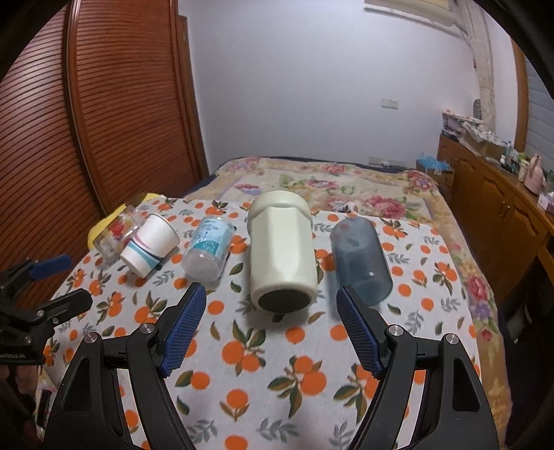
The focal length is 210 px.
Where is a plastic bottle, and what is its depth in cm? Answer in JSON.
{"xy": [203, 263], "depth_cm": 24.9}
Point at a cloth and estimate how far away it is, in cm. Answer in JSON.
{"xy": [258, 380], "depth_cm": 16.9}
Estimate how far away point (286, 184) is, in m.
1.102
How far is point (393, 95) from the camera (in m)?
1.450
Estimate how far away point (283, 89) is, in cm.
171.2
